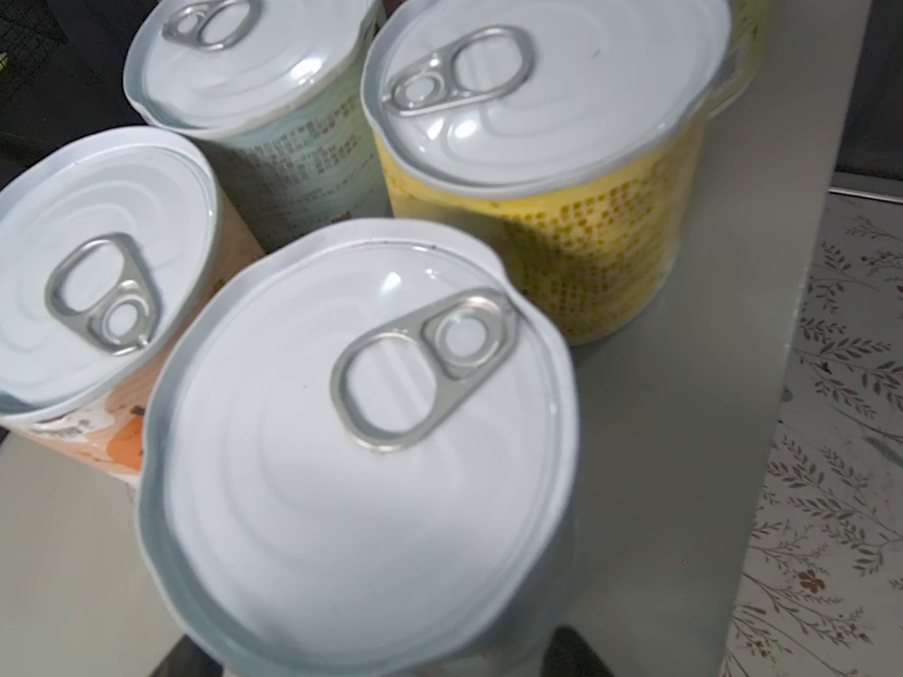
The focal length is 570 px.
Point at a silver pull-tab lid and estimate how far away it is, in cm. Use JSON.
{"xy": [481, 304], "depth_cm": 9.0}
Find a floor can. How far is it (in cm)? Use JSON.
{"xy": [363, 435], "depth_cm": 8.5}
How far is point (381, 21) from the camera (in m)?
0.149
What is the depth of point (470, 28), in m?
0.132
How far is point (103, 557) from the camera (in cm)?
16.4
